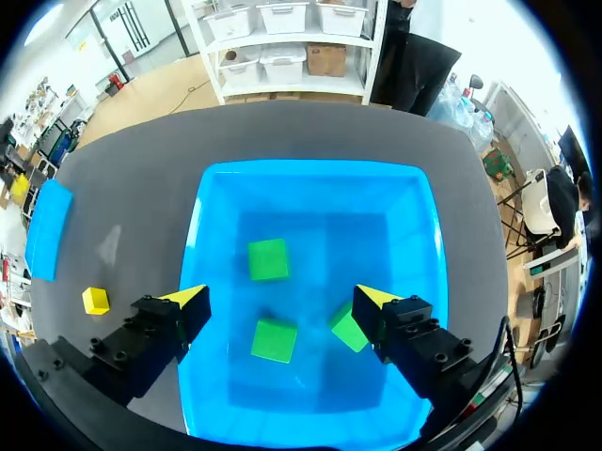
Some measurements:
The spot at (285, 209) — depth, in centimetres?
Answer:
18.3
The spot at (451, 201) — depth, in centimetres?
Answer:
18.7
The spot at (125, 220) — depth, in centimetres?
Answer:
21.3
The spot at (319, 254) — depth, in centimetres?
Answer:
17.5
The spot at (132, 132) — depth, in centimetres?
Answer:
29.1
